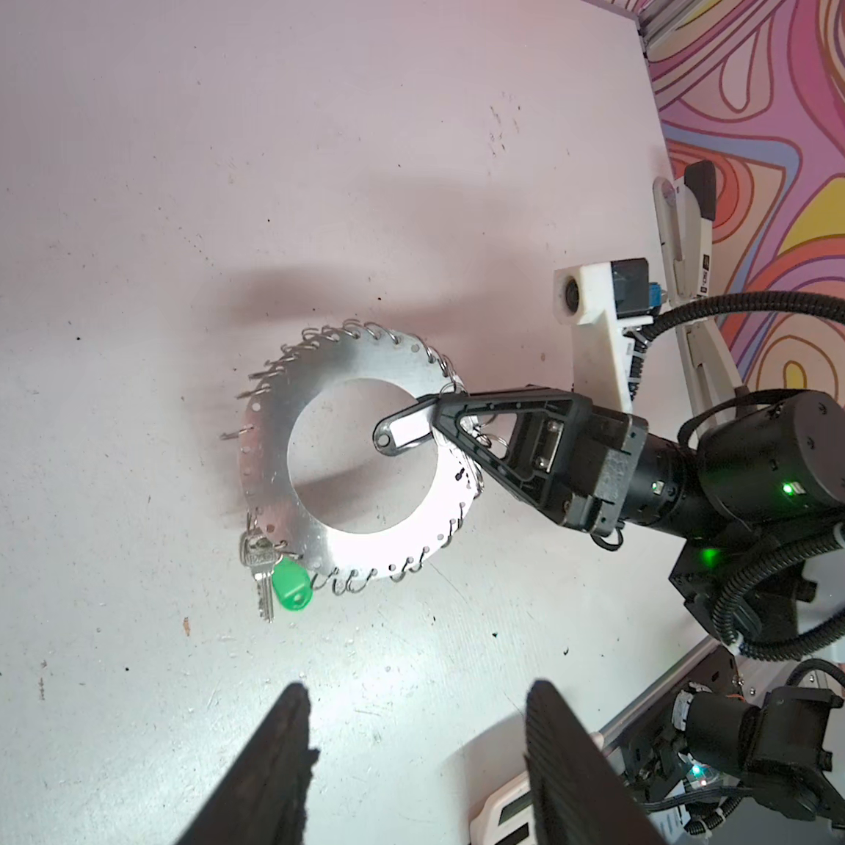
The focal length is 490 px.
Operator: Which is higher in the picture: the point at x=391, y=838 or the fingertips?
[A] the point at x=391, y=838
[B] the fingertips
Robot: [B] the fingertips
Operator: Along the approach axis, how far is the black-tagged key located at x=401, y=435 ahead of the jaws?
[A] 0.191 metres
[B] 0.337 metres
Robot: [A] 0.191 metres
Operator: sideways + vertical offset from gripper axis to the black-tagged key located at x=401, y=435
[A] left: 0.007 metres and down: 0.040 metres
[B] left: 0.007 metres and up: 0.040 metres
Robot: [A] left: 0.007 metres and down: 0.040 metres
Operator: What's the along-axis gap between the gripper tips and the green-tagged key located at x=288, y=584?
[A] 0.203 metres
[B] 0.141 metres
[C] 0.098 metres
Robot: [B] 0.141 metres
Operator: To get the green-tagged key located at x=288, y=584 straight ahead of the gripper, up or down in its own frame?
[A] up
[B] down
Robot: [B] down
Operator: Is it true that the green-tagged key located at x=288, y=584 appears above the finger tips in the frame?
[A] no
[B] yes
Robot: [B] yes
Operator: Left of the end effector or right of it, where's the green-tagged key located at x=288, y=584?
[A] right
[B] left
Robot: [B] left
